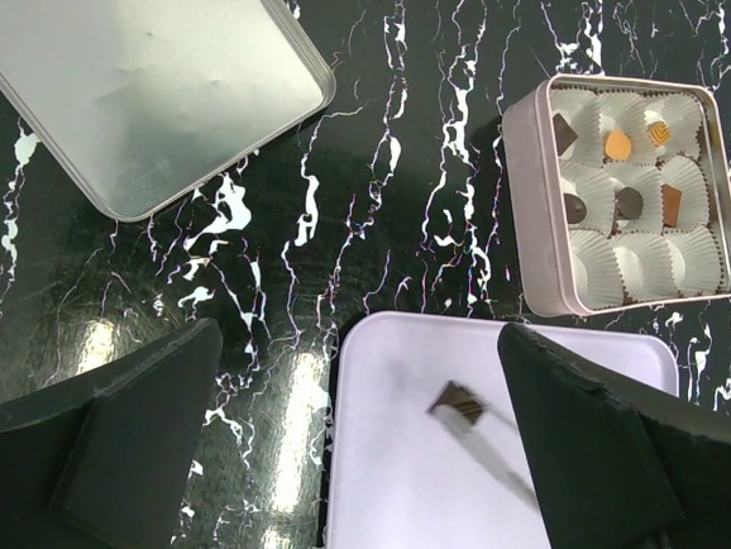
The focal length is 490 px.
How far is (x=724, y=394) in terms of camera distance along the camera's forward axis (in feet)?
1.51

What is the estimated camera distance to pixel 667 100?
17.05 inches

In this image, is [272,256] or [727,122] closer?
[272,256]

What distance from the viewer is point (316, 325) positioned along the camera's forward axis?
344 millimetres

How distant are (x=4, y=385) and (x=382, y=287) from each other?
241 mm

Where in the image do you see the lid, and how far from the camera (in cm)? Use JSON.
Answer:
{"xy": [137, 79], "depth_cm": 32.3}

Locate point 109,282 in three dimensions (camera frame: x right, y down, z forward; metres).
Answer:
(-0.159, 0.005, 0.304)

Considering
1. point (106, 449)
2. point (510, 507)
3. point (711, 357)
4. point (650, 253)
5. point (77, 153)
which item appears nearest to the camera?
point (106, 449)

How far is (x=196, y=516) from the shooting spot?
0.31m

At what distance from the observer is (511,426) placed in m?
0.38

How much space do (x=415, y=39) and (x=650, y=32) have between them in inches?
10.39

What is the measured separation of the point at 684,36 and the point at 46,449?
24.78 inches

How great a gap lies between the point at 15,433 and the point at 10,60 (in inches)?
13.01

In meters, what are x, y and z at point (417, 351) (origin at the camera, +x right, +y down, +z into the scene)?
(0.039, 0.056, 0.363)

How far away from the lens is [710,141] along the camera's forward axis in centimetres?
42.9

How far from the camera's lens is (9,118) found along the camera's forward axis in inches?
11.69

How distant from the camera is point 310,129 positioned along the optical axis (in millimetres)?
358

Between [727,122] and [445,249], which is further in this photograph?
[727,122]
